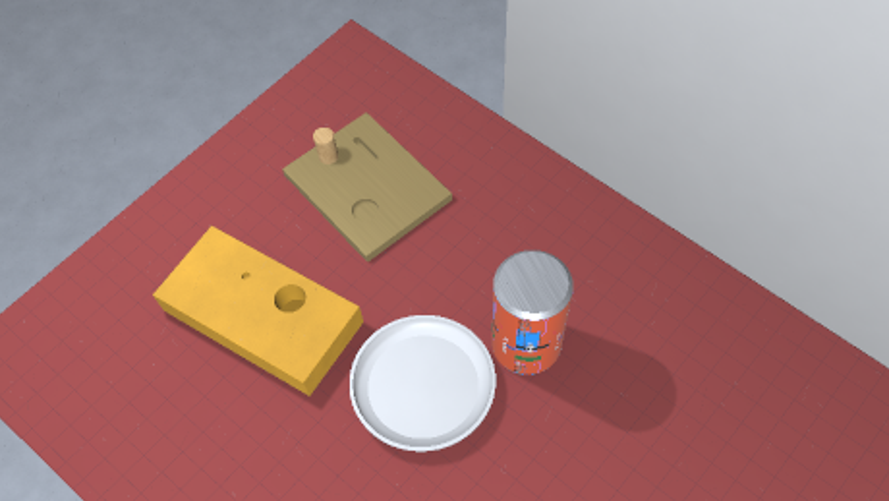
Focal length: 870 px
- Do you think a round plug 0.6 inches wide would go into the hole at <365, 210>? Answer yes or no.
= yes
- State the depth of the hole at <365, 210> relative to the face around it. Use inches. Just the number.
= 0.2
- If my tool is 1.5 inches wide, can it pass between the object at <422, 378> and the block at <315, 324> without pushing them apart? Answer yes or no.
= no
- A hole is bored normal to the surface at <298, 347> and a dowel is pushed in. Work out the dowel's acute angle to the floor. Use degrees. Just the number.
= 90
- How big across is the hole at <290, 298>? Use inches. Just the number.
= 1.2
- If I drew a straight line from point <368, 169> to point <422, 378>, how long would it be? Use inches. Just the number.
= 9.5
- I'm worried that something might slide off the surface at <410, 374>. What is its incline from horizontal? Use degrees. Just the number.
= 0
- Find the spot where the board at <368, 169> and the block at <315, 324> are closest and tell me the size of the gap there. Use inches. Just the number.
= 2.3
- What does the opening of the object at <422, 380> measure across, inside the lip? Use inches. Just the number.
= 5.0
